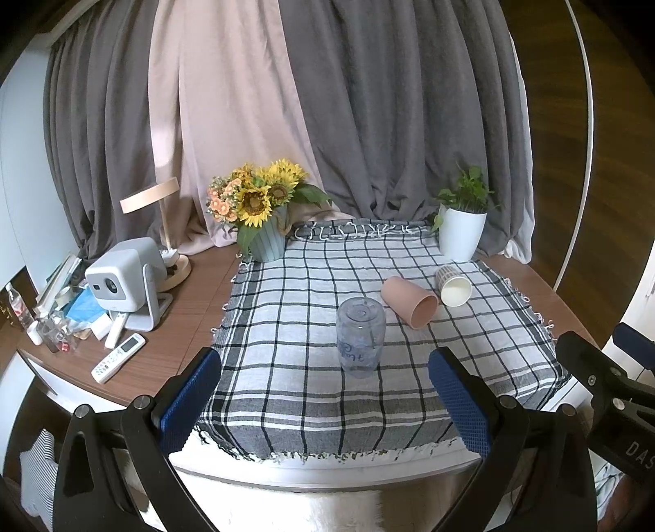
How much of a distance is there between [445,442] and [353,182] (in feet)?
2.364

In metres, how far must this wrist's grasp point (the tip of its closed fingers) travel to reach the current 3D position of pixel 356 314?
0.207

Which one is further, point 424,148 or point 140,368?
point 424,148

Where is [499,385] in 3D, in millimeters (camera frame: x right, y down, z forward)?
(295, 181, 320)

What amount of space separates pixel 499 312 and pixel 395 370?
30.0cm

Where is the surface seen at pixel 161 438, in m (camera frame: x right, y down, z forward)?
(-0.052, 0.051, 0.055)

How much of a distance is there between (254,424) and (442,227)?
0.650 metres

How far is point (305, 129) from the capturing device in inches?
26.69

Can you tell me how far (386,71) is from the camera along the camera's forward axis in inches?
20.17

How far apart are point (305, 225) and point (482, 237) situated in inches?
22.83

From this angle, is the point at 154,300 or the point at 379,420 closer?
the point at 379,420

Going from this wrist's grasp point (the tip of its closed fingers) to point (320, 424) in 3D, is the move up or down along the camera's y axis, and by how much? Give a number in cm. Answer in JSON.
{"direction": "down", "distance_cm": 17.3}

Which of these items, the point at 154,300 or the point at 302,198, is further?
the point at 302,198

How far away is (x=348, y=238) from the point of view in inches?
31.27

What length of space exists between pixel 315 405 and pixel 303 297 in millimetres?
261

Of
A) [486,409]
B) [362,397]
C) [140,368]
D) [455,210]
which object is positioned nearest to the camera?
[486,409]

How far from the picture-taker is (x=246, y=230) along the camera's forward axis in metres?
0.576

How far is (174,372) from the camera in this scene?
1.278 feet

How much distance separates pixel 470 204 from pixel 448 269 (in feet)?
0.717

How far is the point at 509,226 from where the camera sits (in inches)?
23.85

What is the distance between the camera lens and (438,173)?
0.702m

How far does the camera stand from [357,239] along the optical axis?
31.13 inches

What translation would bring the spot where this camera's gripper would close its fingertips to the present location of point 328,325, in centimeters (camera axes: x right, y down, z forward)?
(0.7, 5.7, 35.3)

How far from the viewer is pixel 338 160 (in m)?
0.690

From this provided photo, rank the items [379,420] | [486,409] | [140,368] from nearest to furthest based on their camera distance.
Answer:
[486,409], [379,420], [140,368]

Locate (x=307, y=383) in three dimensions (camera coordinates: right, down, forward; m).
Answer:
(-0.027, 0.167, 0.373)

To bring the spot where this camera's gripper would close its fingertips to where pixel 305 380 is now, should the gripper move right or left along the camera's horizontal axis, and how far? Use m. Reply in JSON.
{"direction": "left", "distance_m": 0.031}
